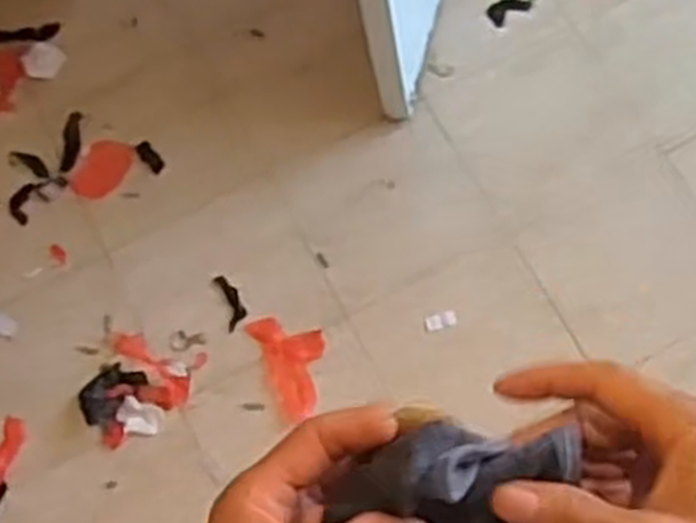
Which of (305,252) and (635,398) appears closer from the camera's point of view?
(635,398)

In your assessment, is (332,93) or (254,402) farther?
(332,93)

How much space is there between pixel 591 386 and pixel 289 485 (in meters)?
0.121

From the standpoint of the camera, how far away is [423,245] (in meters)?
1.642

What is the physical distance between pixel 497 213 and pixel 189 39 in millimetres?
652

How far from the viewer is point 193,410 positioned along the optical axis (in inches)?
62.18

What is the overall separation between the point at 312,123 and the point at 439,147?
0.756 feet

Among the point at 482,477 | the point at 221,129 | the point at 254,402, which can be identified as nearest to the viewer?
the point at 482,477

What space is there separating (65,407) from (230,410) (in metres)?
0.253

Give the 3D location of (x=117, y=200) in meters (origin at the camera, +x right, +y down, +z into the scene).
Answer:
(-0.376, -0.094, 1.766)

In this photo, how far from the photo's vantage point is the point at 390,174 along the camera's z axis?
172.2 centimetres

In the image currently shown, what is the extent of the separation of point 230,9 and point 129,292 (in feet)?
1.838

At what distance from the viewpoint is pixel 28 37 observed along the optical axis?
6.313ft

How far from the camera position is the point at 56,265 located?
171.7 cm

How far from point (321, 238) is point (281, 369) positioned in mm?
238

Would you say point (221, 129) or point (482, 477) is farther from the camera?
point (221, 129)

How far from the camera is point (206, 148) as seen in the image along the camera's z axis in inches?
70.69

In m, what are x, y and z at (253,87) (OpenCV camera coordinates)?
(-0.156, -0.294, 1.838)

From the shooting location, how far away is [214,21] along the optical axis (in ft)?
6.233

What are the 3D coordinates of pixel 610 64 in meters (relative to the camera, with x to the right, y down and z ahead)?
(0.456, -0.337, 1.762)

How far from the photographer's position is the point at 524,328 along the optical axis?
152.4 cm

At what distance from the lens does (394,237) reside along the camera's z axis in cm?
166.4

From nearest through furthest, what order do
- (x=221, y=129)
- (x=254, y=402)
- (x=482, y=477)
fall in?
(x=482, y=477)
(x=254, y=402)
(x=221, y=129)
